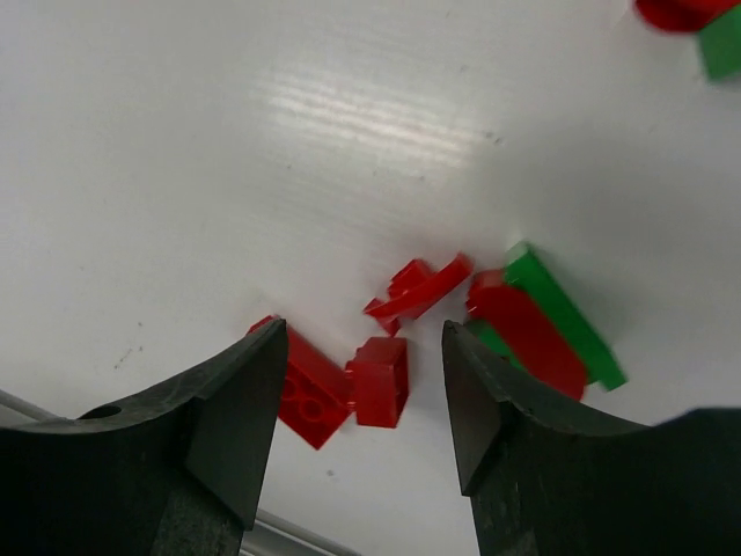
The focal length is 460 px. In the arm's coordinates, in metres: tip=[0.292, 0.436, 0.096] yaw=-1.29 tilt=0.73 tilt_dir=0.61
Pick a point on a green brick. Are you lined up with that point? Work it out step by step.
Green brick: pixel (526, 272)
Going straight down, the gripper lands at: (399, 298)
Gap right in the image ≈ 0.051 m
Gap up in the image ≈ 0.015 m
Image right, in the arm's axes = (cos(yaw), sin(yaw)) = (cos(-1.29), sin(-1.29)) = (0.277, -0.961)
Image up, in the arm's axes = (-sin(yaw), cos(yaw)) = (0.961, 0.277)
Move = gap right · image right + gap up · image up = 0.051 · (0.277, -0.961) + 0.015 · (0.961, 0.277) = (0.029, -0.045) m
Target = tip + move = (0.292, 0.436) + (0.029, -0.045) = (0.321, 0.391) m
Distance to move = √(0.029² + (-0.045)²) = 0.054 m
Lined up (within 0.02 m)? 0.054 ≥ 0.02, so no
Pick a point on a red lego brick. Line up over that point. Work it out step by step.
Red lego brick: pixel (376, 371)
Going straight down, the gripper lands at: (399, 298)
Gap right in the image ≈ -0.008 m
Gap up in the image ≈ -0.031 m
Image right, in the arm's axes = (cos(yaw), sin(yaw)) = (cos(-1.29), sin(-1.29)) = (0.277, -0.961)
Image up, in the arm's axes = (-sin(yaw), cos(yaw)) = (0.961, 0.277)
Move = gap right · image right + gap up · image up = -0.008 · (0.277, -0.961) + (-0.031) · (0.961, 0.277) = (-0.032, -0.001) m
Target = tip + move = (0.292, 0.436) + (-0.032, -0.001) = (0.260, 0.435) m
Distance to move = √((-0.032)² + (-0.001)²) = 0.032 m
Lined up before the move (within 0.02 m)? 0.032 ≥ 0.02, so no
